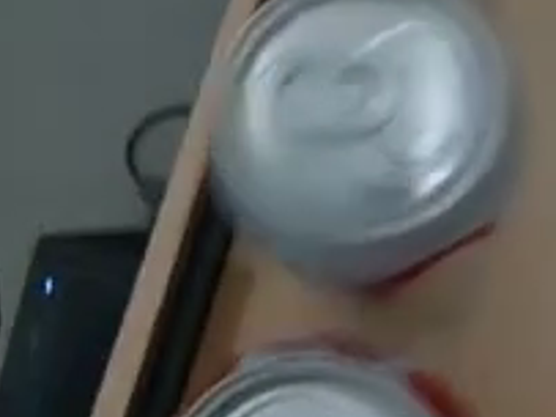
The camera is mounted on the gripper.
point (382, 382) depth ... 0.153 metres.
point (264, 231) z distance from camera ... 0.163 metres.
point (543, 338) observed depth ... 0.264 metres.
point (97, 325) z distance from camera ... 0.792 metres.
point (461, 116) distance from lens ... 0.156 metres.
